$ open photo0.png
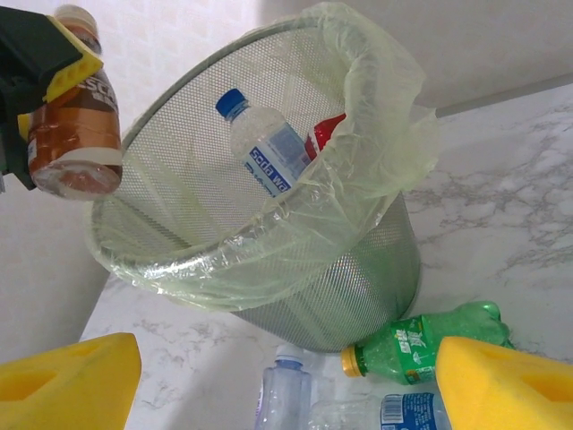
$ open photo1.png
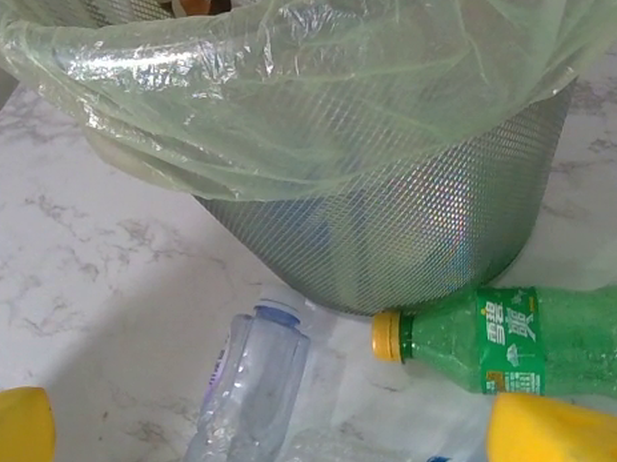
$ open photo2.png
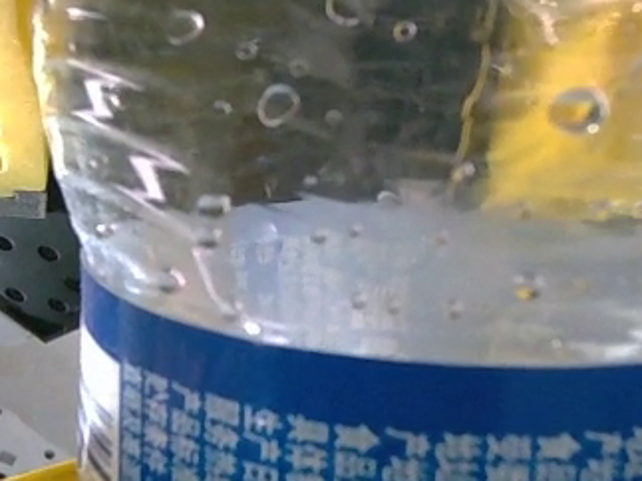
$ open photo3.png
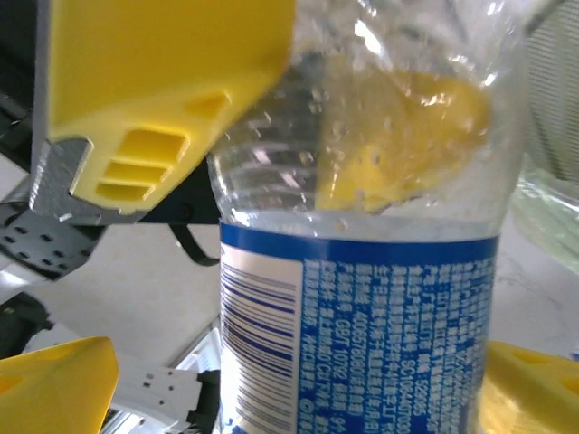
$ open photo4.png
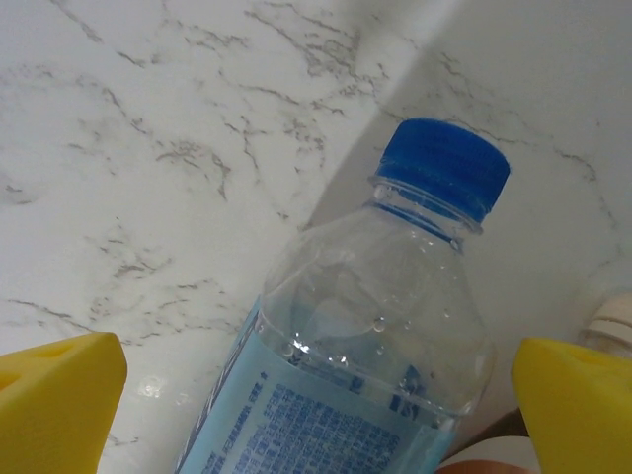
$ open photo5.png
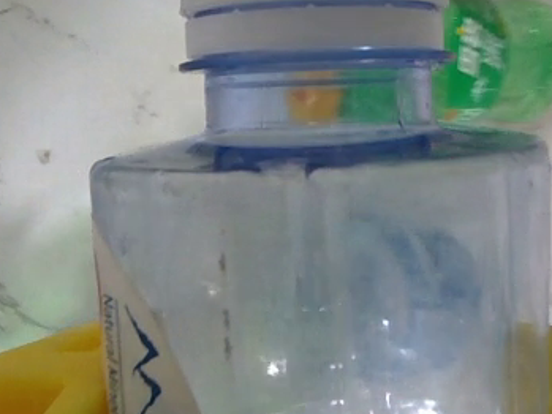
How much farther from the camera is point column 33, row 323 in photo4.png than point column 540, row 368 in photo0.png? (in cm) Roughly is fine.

6 centimetres

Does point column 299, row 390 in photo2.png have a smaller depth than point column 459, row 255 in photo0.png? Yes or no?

yes

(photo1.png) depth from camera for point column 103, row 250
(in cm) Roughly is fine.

48 centimetres

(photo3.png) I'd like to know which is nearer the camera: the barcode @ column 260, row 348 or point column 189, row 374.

the barcode @ column 260, row 348

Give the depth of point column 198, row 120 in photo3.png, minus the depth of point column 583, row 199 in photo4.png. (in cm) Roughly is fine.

-9 centimetres

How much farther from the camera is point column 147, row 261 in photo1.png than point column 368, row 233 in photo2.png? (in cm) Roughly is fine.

41 centimetres

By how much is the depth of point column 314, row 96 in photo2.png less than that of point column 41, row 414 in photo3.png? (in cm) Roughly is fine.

2 centimetres

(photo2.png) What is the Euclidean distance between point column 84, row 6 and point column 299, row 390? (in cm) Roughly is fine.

3 centimetres

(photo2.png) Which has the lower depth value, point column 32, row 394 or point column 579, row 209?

point column 579, row 209

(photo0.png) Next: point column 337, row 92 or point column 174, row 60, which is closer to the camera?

point column 337, row 92

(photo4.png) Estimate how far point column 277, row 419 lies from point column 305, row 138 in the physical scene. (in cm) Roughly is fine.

9 centimetres

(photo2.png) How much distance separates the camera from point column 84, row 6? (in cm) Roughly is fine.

5 centimetres

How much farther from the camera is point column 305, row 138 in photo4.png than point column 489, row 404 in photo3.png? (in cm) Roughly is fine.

5 centimetres

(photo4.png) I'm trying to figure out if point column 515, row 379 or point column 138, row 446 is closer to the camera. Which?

point column 515, row 379

